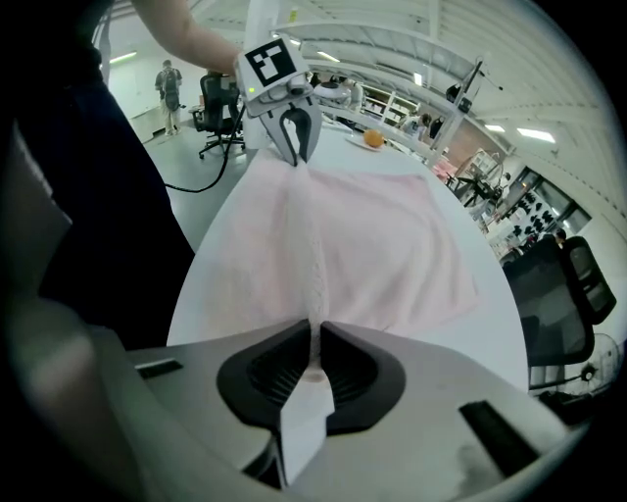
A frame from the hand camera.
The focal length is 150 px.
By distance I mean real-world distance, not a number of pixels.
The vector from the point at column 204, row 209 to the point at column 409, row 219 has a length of 151 cm.
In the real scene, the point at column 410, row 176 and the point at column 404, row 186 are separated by 9 cm, point to point.
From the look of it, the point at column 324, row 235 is 18 cm from the camera.
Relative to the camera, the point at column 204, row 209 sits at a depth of 115 cm.
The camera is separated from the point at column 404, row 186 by 32 cm.
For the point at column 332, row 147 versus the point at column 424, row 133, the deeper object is the point at column 424, row 133.
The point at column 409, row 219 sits 24 cm from the camera.
